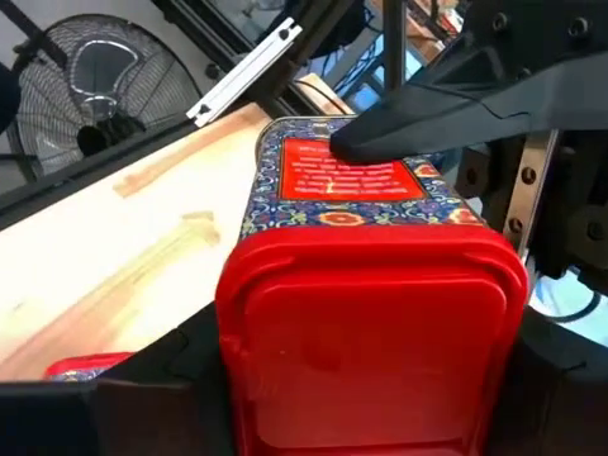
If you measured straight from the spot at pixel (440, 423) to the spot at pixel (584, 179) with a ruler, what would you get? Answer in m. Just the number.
0.10
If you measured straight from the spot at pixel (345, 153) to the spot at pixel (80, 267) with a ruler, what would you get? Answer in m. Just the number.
0.24
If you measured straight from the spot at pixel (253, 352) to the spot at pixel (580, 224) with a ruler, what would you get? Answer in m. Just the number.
0.13
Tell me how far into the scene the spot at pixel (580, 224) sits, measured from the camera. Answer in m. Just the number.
0.14
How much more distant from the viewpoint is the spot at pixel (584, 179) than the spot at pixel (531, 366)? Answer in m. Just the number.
0.06
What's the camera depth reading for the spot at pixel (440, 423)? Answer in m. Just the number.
0.08
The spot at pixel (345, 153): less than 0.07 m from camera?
No
